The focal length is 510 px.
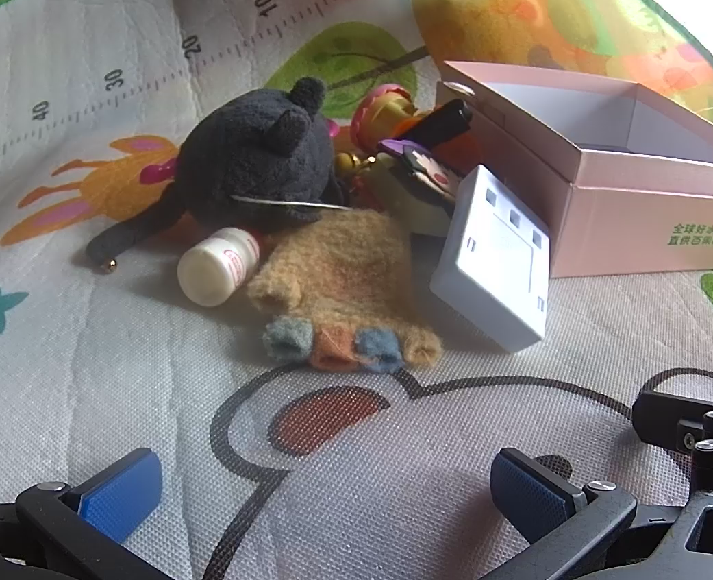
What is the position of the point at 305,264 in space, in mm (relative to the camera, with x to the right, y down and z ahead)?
(-22, -11, 220)

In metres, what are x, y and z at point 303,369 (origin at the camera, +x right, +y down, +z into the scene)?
(-0.020, 0.030, 0.190)

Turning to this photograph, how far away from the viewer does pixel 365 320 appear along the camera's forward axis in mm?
197

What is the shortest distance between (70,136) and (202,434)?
46.5 centimetres

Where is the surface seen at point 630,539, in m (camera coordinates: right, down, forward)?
(0.054, 0.046, 0.080)

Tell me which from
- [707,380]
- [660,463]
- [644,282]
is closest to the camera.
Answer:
[660,463]

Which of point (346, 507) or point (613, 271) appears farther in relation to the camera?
point (613, 271)

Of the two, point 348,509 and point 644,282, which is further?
point 644,282

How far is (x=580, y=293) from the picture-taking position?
237mm

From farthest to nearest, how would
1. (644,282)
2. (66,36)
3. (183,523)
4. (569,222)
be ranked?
(66,36)
(644,282)
(569,222)
(183,523)

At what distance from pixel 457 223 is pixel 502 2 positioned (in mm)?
370

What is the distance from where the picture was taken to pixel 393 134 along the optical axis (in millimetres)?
317

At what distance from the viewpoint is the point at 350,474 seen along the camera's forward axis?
6.00 inches

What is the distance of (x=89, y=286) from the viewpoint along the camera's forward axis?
8.73 inches

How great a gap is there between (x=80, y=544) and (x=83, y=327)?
0.498ft

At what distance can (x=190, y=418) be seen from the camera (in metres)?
0.167

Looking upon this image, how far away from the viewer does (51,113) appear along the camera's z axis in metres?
0.517

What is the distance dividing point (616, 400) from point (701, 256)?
14.0 cm

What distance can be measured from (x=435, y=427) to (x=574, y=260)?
12.5 centimetres

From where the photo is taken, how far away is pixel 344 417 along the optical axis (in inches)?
6.78

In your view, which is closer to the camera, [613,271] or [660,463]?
[660,463]

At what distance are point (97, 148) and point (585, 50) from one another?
1.532ft

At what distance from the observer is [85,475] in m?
0.142
